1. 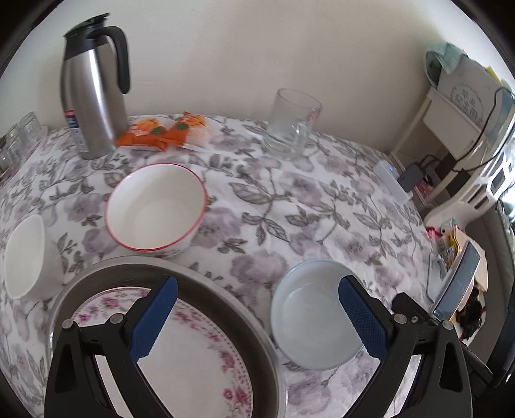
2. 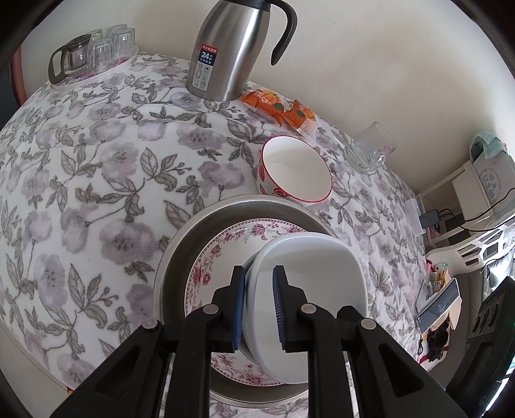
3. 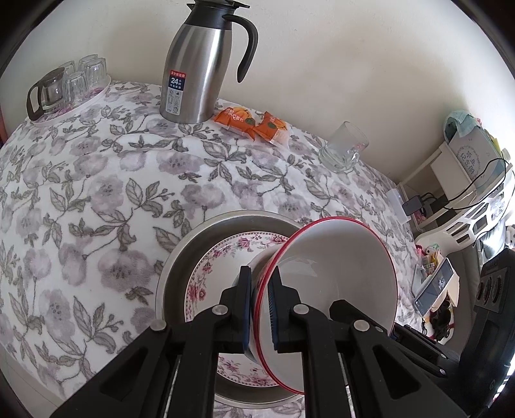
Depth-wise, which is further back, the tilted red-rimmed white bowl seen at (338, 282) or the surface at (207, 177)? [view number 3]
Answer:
the surface at (207, 177)
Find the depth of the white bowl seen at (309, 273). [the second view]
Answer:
6.3 inches
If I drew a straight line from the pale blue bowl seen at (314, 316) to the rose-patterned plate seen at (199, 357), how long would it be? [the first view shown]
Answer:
5.1 inches
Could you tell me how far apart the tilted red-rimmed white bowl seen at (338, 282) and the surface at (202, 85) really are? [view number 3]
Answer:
15.1 inches
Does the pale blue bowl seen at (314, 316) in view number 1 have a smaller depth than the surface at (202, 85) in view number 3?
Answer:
yes
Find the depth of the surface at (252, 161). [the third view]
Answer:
14.4 inches
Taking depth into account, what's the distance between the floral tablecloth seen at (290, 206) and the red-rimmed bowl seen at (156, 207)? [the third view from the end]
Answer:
7.4 inches
